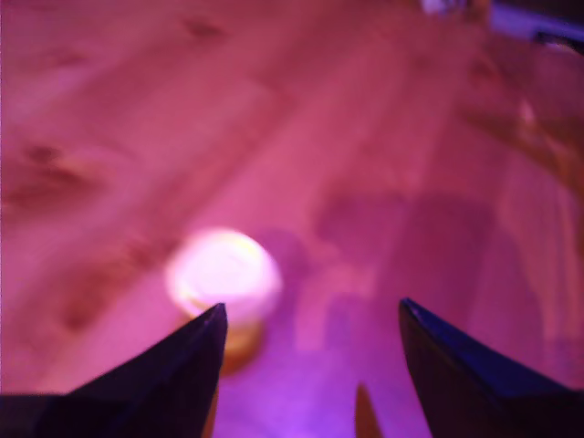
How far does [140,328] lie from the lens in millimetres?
175

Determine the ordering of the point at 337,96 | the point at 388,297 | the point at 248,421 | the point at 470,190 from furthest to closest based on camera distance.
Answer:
the point at 337,96
the point at 470,190
the point at 388,297
the point at 248,421

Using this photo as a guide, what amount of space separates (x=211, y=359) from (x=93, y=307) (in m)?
0.095

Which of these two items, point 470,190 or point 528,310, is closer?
point 528,310

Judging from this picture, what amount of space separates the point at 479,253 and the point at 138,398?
7.38 inches

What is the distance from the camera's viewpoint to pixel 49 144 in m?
0.250

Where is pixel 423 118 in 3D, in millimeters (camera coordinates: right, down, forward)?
(92, -75, 296)

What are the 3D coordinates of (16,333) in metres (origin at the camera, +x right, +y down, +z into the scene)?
(-0.114, 0.046, 0.169)

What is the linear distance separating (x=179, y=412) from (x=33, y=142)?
8.86 inches

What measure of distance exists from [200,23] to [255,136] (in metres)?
0.174

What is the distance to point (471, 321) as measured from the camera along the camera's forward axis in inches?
7.38

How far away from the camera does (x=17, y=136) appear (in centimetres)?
25.3

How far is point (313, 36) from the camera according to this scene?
1.222 feet

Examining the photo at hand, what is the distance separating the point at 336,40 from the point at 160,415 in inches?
14.04

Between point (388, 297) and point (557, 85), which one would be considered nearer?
point (388, 297)

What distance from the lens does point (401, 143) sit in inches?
10.79

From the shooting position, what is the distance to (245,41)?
1.171ft

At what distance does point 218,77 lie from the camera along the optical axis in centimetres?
31.5

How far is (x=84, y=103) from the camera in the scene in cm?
28.1

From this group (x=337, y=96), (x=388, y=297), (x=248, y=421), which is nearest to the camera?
(x=248, y=421)

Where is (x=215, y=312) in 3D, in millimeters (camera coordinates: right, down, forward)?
(-23, 26, 118)

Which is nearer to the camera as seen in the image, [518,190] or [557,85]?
[518,190]

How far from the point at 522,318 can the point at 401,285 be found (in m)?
0.056
